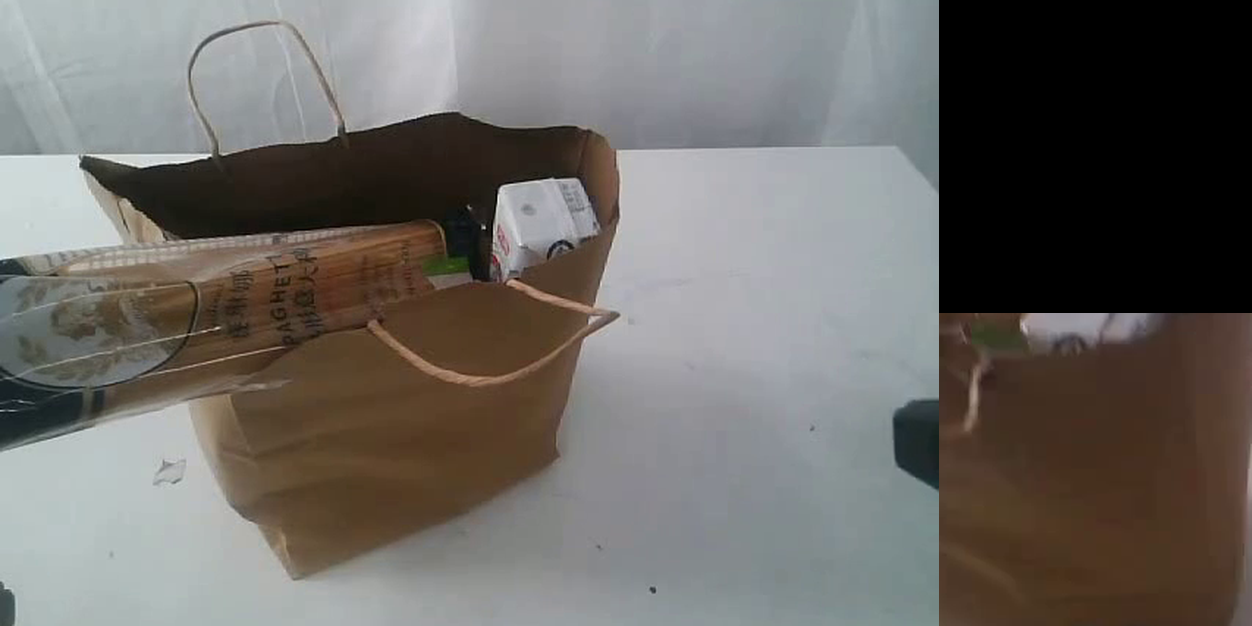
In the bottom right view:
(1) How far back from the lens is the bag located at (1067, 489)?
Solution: 30.5cm
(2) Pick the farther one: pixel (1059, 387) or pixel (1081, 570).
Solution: Pixel (1081, 570)
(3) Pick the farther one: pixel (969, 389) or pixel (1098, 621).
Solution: Pixel (1098, 621)
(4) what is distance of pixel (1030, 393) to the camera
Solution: 25.9cm
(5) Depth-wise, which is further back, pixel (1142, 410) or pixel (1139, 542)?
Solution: Pixel (1139, 542)
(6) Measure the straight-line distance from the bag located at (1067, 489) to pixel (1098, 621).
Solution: 14.0cm
